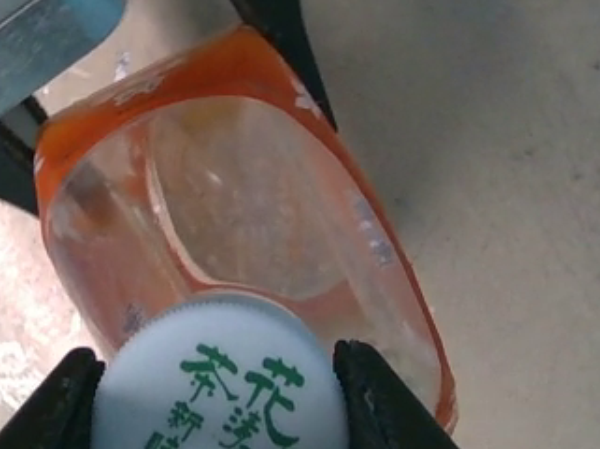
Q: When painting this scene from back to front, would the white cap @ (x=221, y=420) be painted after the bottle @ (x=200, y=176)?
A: Yes
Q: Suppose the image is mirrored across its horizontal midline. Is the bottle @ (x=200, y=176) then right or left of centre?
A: Left
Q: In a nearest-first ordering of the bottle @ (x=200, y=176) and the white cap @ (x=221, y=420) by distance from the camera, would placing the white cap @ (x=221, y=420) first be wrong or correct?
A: Correct
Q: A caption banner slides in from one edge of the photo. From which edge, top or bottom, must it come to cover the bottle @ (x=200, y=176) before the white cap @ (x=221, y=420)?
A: Top
